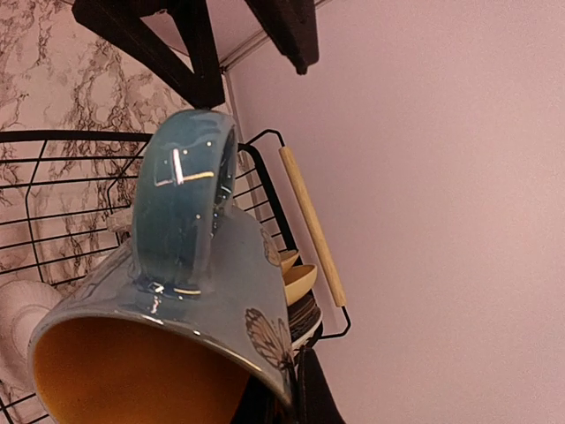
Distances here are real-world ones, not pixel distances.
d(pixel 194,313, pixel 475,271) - 51 cm
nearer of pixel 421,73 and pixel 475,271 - pixel 475,271
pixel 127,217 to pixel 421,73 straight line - 55 cm
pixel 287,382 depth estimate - 7 cm
